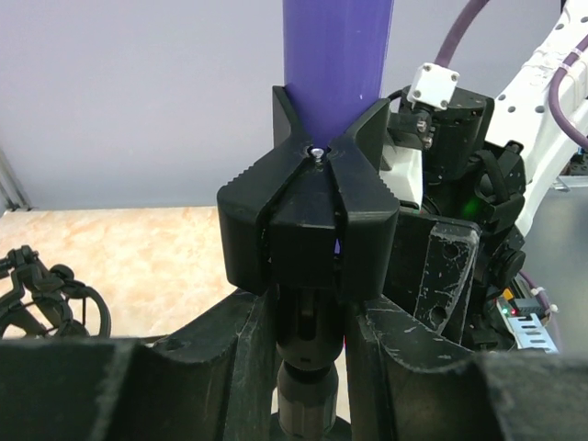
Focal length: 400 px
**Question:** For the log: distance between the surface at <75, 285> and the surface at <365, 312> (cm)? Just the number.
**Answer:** 29.6

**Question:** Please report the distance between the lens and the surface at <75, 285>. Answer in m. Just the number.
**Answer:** 0.319

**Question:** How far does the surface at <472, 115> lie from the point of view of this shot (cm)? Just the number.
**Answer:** 24.5

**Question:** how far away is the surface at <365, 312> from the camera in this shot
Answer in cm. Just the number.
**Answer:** 9.4

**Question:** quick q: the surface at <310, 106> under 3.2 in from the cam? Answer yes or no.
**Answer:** no

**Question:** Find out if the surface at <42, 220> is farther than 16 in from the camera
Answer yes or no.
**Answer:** yes

